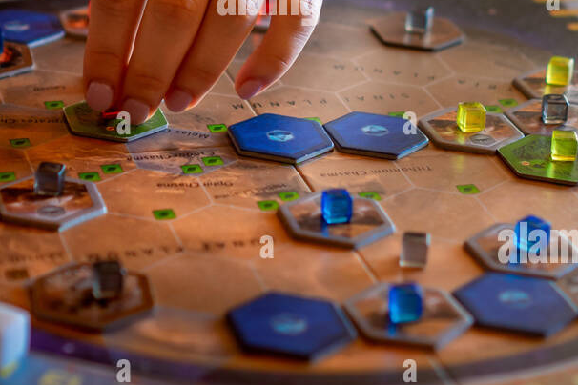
Need the blue hexagonal tile at (291, 326)'s length. Measure in m. 0.039
